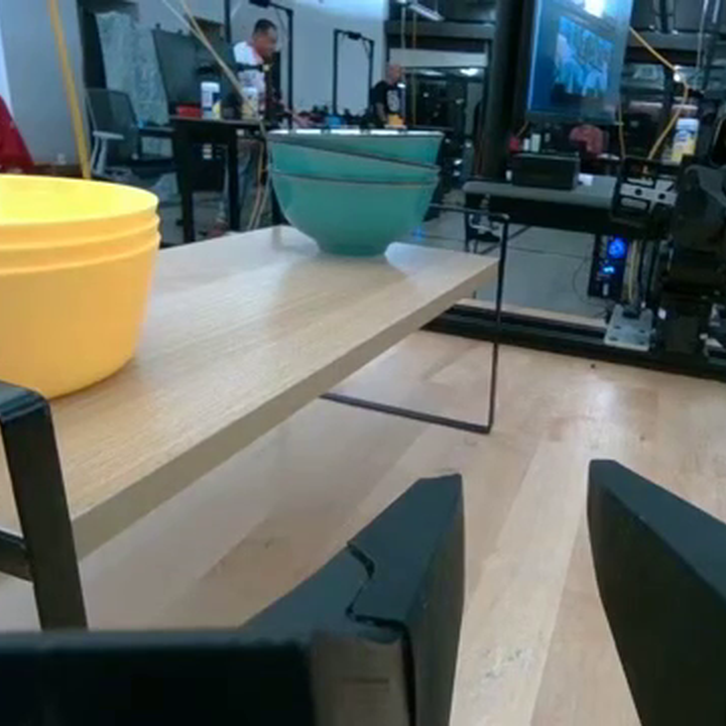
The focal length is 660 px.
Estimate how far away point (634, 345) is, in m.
0.787
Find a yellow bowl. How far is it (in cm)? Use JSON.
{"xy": [35, 325], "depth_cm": 20.2}
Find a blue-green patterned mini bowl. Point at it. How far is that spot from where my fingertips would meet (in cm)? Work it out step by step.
Where the fingertips would meet: at (519, 484), depth: about 11.0 cm
Blue-green patterned mini bowl: at (353, 214), depth: about 43.7 cm
Forward = object depth - fingertip depth = 43.7 - 11.0 = 32.7 cm
Right of the fingertips: about -8.0 cm
Down from the fingertips: about -12.3 cm
Total distance = sqrt(forward^2 + right^2 + down^2) = sqrt(32.7^2 + (-8.0)^2 + (-12.3)^2) = 35.8 cm
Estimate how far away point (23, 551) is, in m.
0.162
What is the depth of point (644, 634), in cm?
8.2
